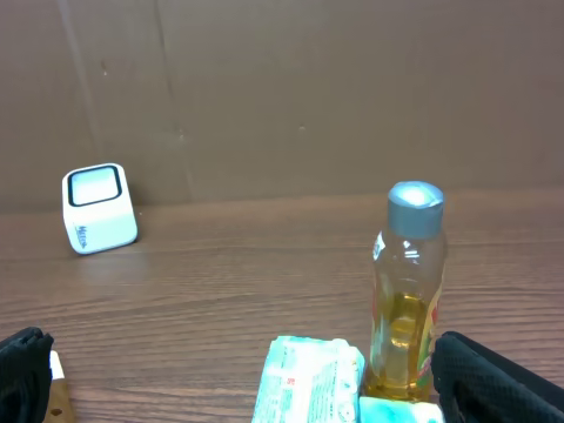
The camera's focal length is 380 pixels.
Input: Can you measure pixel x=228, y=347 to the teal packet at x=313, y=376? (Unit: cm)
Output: Roughly 9.9 cm.
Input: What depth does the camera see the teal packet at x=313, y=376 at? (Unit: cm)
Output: Close to 27.4 cm.
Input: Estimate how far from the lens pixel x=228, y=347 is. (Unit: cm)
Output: The depth is 34.3 cm.
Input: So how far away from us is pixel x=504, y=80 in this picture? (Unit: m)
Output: It's 0.555 m away.
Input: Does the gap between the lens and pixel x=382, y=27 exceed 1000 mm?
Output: No.
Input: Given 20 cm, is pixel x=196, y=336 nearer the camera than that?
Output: No.
